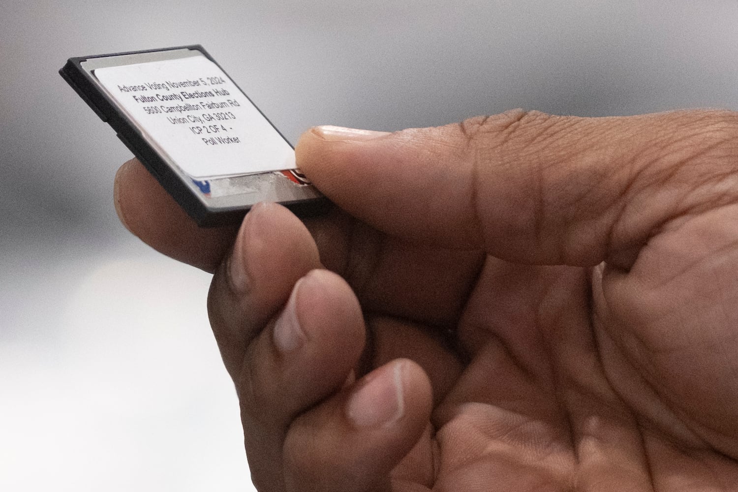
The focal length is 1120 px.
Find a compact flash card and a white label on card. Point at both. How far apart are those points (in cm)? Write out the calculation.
Compact flash card: at (194, 131), depth ≈ 20.7 cm
White label on card: at (197, 117), depth ≈ 21.1 cm
Difference across the image ≈ 0.3 cm
Depth difference = 21.1 - 20.7 = 0.4 cm
Total distance = √(difference across the image² + depth difference²) = √(0.3² + 0.4²) = 0.5 cm
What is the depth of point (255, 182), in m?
0.206
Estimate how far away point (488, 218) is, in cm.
21.6
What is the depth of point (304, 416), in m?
0.195
